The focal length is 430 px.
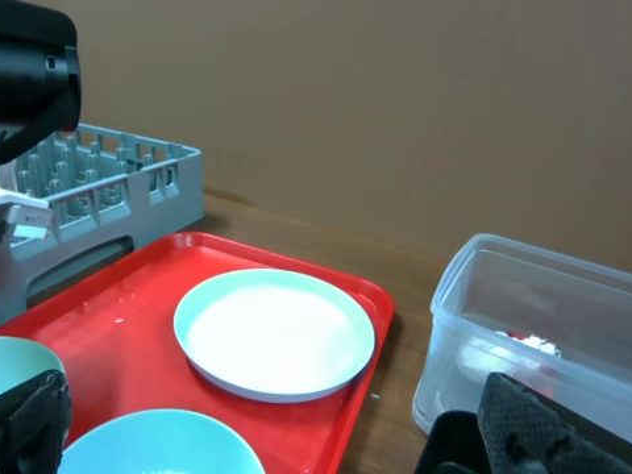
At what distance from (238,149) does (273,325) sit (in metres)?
0.364

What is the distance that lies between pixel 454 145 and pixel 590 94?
146mm

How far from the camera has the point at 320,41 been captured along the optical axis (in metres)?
0.579

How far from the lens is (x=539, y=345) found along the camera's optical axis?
1.321ft

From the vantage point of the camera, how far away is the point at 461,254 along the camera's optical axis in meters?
0.391

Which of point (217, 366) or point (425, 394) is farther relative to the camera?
point (217, 366)

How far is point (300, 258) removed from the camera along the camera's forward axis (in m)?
0.568

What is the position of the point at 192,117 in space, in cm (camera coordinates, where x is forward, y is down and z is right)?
(69.9, -20.0, -20.7)

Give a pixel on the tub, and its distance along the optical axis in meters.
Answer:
[570,316], 0.420 meters

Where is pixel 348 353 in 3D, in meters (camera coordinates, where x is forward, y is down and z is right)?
(0.384, 0.104, 0.028)

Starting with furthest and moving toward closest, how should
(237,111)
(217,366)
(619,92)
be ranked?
(237,111) > (619,92) > (217,366)

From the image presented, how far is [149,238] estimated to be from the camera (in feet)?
1.746

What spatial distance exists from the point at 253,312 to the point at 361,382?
0.133 m

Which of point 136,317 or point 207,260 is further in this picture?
point 207,260

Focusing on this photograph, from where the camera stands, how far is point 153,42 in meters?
0.678

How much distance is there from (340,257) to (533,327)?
0.784ft

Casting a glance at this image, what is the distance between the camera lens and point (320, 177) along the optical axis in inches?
25.60

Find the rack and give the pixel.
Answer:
[108, 171]

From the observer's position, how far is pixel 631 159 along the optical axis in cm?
50.1

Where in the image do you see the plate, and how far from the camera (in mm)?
[273, 328], 414 mm
